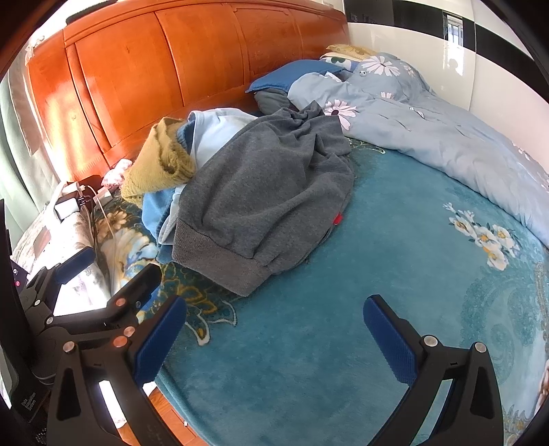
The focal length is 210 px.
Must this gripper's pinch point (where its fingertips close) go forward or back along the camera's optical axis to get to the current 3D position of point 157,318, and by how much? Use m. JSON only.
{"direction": "back", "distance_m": 0.049}

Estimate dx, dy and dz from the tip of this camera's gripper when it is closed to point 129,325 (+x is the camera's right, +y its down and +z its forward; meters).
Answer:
(-0.081, 0.013, -0.040)

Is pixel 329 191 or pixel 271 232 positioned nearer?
pixel 271 232

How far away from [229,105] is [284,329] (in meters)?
0.73

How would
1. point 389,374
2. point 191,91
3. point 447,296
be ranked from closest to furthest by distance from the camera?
1. point 389,374
2. point 447,296
3. point 191,91

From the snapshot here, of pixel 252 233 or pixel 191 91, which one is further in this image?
pixel 191 91

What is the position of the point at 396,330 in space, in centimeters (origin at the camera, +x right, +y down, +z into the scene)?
(5.3, 4.1, 7.2)

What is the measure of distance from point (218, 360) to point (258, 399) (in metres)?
0.06

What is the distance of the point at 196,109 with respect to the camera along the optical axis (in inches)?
22.06

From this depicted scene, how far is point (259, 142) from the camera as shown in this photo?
23.8cm

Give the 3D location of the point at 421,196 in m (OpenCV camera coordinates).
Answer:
(0.296, -0.077, 0.339)

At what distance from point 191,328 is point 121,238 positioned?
0.24 metres

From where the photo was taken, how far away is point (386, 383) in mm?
157

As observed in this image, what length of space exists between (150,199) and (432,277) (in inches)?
16.82

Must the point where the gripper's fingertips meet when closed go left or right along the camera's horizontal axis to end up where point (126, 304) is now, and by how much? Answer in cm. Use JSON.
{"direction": "left", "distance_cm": 8.5}

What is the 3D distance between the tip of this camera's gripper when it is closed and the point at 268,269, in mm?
99

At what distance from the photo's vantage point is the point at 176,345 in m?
0.20

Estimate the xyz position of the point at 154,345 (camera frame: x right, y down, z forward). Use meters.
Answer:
(-0.050, 0.046, 0.069)

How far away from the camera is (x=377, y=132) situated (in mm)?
456

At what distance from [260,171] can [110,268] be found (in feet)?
0.99

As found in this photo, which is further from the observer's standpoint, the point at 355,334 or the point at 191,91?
the point at 191,91

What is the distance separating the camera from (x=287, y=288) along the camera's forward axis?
24.7 centimetres

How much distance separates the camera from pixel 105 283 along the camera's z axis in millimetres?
242

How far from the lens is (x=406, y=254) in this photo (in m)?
0.26

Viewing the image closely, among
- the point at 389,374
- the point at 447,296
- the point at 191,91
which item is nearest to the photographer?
the point at 389,374

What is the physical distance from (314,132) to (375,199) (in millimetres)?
159

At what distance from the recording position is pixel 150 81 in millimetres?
390
